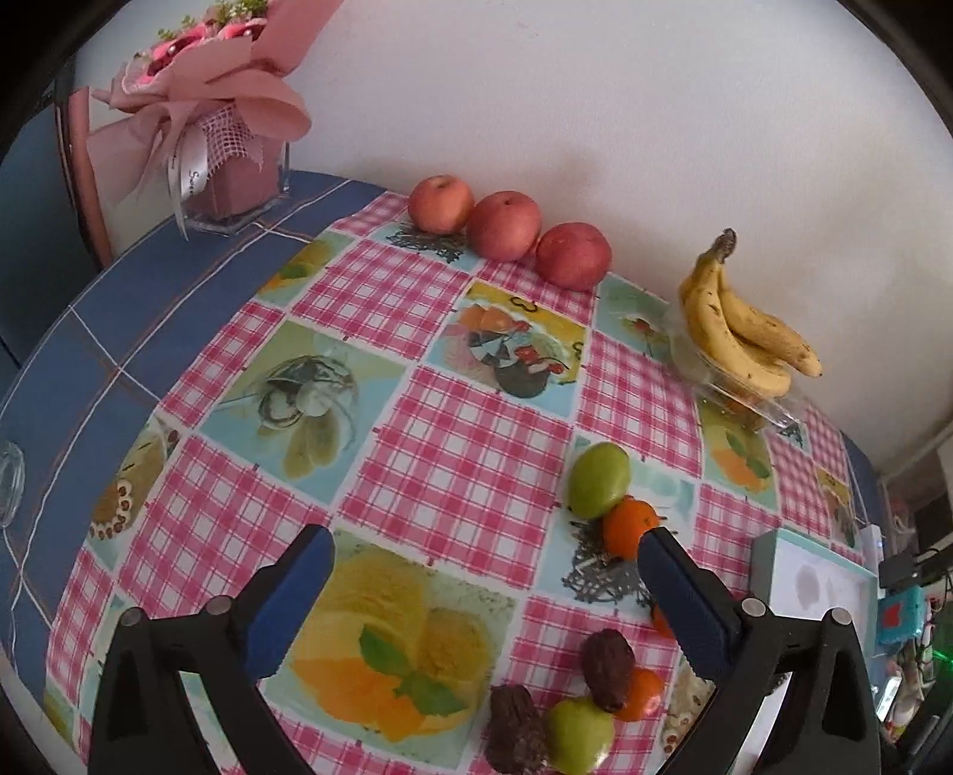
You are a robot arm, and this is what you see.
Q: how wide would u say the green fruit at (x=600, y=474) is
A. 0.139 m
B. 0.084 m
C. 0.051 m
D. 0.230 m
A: C.
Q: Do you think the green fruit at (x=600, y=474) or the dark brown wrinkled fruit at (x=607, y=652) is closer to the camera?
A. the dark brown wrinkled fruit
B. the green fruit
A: A.
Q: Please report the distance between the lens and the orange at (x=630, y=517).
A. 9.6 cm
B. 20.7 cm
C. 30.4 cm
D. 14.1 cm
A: B.
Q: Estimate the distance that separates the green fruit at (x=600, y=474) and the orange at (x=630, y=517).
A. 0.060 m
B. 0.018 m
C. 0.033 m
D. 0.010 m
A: C.
